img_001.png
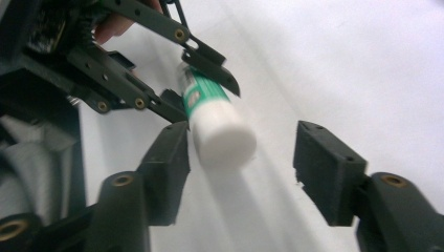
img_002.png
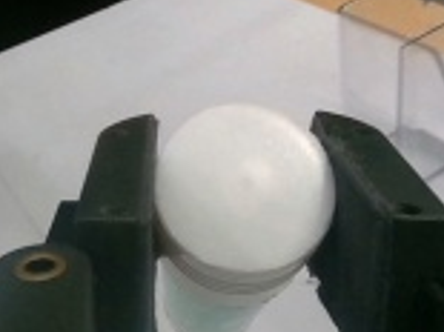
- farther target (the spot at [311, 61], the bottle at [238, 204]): The spot at [311, 61].
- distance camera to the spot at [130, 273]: 74 mm.
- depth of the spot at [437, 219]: 74 mm.
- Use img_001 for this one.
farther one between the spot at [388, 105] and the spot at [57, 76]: The spot at [388, 105].
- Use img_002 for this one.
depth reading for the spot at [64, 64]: 513 mm.
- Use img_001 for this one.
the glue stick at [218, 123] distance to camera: 95 mm.
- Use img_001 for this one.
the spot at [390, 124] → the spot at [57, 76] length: 210 mm.
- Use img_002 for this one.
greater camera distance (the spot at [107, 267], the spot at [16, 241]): The spot at [16, 241].
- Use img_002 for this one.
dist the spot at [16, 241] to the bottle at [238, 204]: 297 mm.
